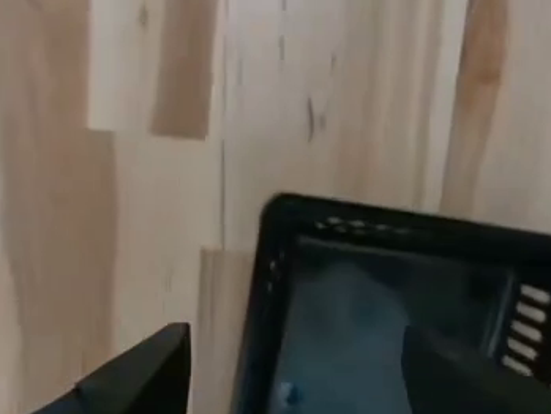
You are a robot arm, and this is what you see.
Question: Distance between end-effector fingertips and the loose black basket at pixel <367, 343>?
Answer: 10.5 centimeters

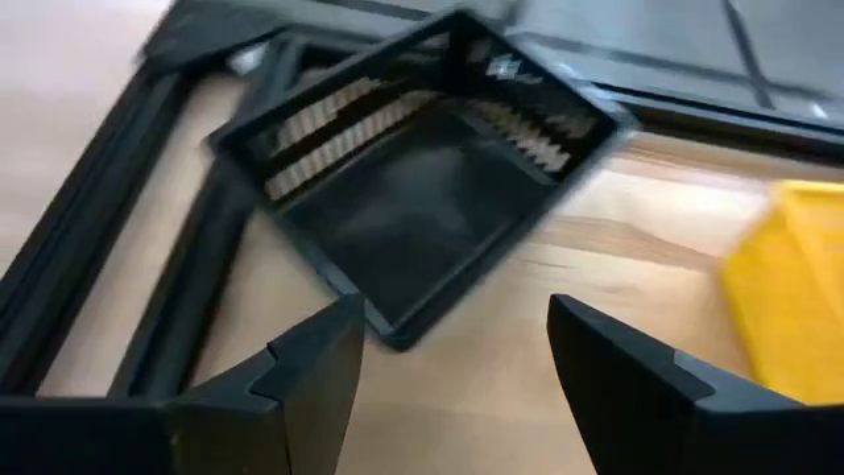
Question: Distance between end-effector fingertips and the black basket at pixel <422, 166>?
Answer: 14.8 centimeters

